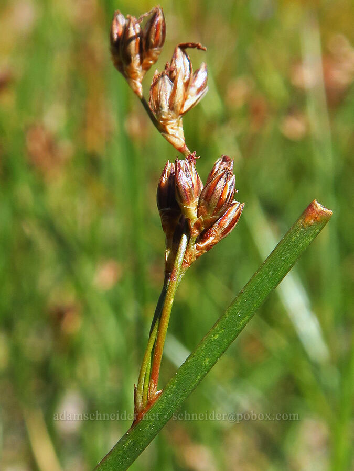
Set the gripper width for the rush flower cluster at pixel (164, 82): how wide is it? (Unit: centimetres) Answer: Roughly 0.7 centimetres.
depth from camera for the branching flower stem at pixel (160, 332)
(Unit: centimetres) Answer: 5.1 centimetres.
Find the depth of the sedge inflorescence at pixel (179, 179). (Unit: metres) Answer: It's about 0.053 metres away.
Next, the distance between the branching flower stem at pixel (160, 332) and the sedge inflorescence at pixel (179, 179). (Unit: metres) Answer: My estimate is 0.011 metres.
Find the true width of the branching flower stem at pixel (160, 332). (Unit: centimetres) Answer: Something like 0.1 centimetres.
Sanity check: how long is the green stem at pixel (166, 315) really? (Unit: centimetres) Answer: It's 1.2 centimetres long.
